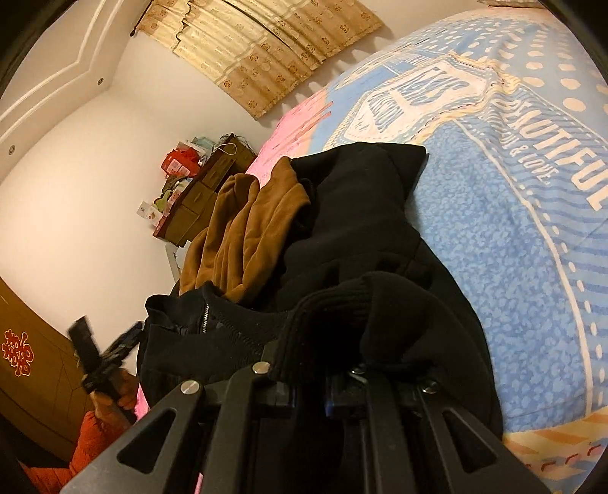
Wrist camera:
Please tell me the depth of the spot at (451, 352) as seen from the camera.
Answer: The camera sees the spot at (451, 352) at a depth of 6.3cm.
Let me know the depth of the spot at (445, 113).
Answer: Along the camera's viewing axis, the spot at (445, 113) is 17.2cm out.
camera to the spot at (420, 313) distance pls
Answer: The z-distance from the camera to the spot at (420, 313) is 7.0cm.
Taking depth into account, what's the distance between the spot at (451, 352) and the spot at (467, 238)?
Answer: The distance separating the spot at (451, 352) and the spot at (467, 238) is roughly 8.2cm.
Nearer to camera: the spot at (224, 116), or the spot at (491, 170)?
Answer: In this photo, of the spot at (224, 116) and the spot at (491, 170), the one closer to the camera is the spot at (491, 170).
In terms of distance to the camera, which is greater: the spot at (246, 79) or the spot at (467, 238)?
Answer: Of the spot at (246, 79) and the spot at (467, 238), the one with the larger depth is the spot at (246, 79).
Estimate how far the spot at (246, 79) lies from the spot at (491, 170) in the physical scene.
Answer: Between the spot at (491, 170) and the spot at (246, 79), the distance is 212.4cm.
